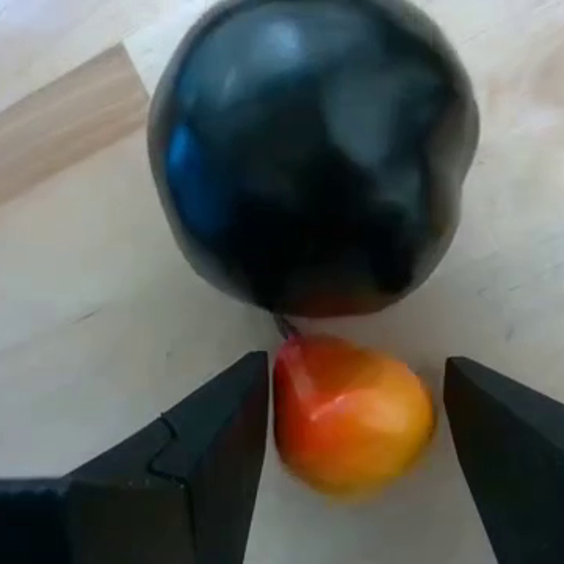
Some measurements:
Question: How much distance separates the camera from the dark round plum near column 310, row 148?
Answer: around 6.9 cm

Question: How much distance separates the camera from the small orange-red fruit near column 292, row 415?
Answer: around 9.6 cm

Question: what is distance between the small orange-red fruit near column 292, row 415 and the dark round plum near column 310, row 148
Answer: around 5.1 cm

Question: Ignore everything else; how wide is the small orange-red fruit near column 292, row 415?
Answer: around 3.1 cm

